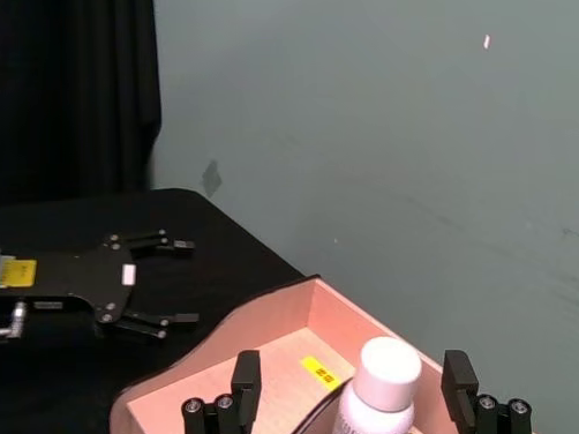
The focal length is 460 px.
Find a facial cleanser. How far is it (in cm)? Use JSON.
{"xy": [374, 410], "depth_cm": 25.3}
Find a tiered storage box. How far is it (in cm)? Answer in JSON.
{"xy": [215, 346], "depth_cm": 36.8}
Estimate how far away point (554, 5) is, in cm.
38.1
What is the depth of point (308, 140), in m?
0.66
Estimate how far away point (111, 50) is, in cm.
95.4
